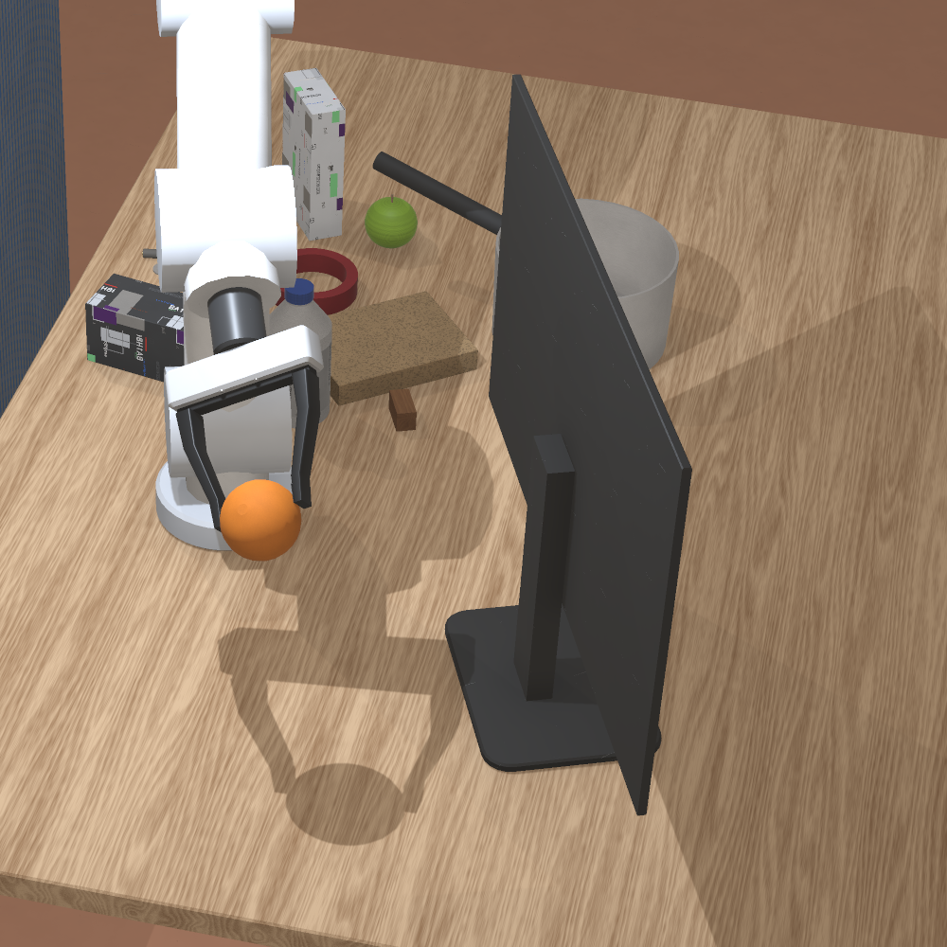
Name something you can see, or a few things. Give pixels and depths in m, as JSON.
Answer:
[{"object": "block", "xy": [402, 410], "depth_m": 2.912}, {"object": "monitor", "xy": [577, 498], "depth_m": 2.434}]

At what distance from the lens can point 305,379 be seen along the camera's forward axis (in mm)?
2356

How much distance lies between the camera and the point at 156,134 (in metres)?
4.827

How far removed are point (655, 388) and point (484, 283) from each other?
1.000 m

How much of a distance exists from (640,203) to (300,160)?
42.1 cm

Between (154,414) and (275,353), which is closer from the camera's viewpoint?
(275,353)

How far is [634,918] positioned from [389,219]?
1047mm

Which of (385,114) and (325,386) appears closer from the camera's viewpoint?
(325,386)

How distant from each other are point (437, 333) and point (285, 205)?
24.65 inches

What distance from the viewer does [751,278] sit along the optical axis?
3189mm

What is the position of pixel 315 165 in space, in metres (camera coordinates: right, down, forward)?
(-0.179, -0.349, 3.138)

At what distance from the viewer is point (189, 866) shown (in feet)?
7.911

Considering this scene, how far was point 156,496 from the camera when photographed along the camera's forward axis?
2773 mm

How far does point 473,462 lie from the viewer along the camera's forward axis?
9.471 feet

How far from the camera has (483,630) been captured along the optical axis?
2663 millimetres

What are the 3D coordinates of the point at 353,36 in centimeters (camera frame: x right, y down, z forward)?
(-22.2, -81.1, 513.9)

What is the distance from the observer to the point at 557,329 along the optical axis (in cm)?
245.5

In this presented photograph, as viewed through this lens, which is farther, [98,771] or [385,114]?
[385,114]
